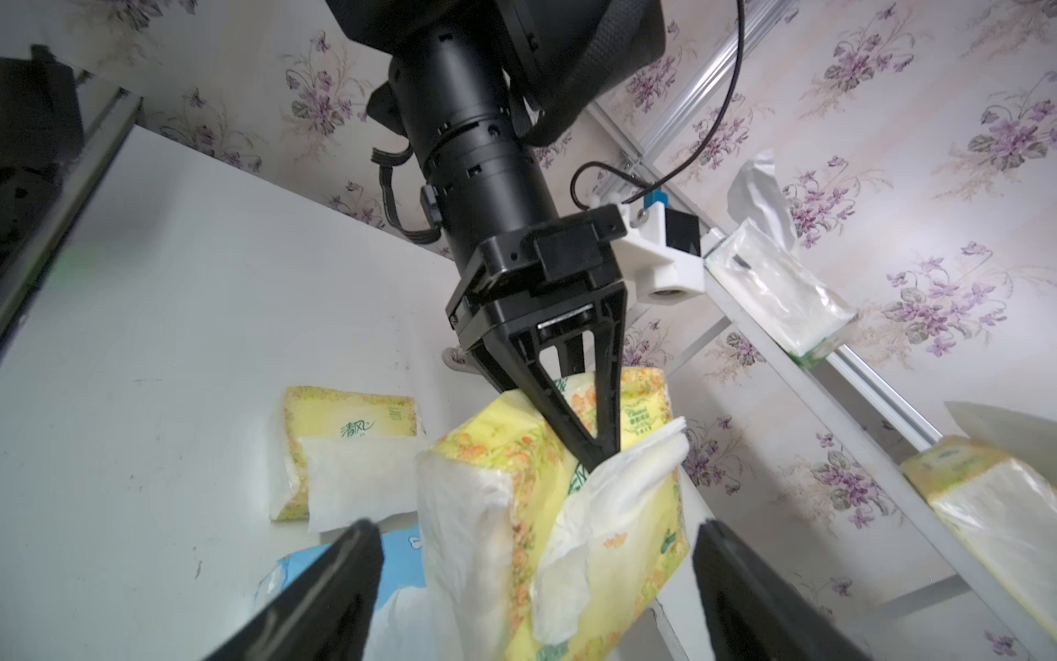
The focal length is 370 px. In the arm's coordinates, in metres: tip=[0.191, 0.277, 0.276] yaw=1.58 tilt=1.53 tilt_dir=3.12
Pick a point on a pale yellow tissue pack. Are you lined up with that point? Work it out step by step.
Pale yellow tissue pack: at (321, 411)
Where the gripper would land if lowered straight down: below the picture
Error right in the picture ≈ -0.065 m
Error up in the picture ≈ 0.195 m
Picture right, in the arm's axes = (cos(yaw), sin(yaw)) = (cos(1.58), sin(1.58)) = (-0.009, 1.000)
Picture up, in the arm's axes = (-sin(yaw), cos(yaw)) = (-1.000, -0.009)
Move = error right × picture right + error up × picture up = -0.065 × (-0.009, 1.000) + 0.195 × (-1.000, -0.009) = (-0.194, -0.067) m
New position = tip + move = (0.191, 0.277) + (-0.194, -0.067) = (-0.003, 0.210) m
Distance to move = √((-0.194)² + (-0.067)²) = 0.205 m
Lined up (within 0.02 m)? 0.205 ≥ 0.02, so no
